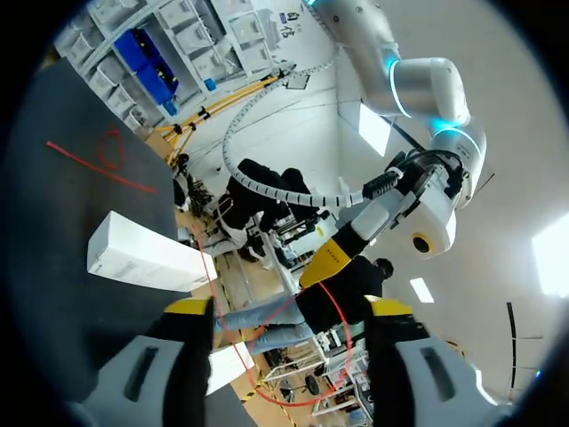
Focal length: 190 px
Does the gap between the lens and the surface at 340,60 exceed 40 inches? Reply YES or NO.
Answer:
YES
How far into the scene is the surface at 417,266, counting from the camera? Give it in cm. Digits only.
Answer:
273.0
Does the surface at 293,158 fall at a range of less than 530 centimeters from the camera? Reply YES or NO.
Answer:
YES
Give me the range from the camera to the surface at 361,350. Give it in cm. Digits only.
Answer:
342.8
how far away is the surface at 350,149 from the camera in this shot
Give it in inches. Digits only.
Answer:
128.8
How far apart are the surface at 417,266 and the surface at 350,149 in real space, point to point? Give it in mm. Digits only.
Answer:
2525
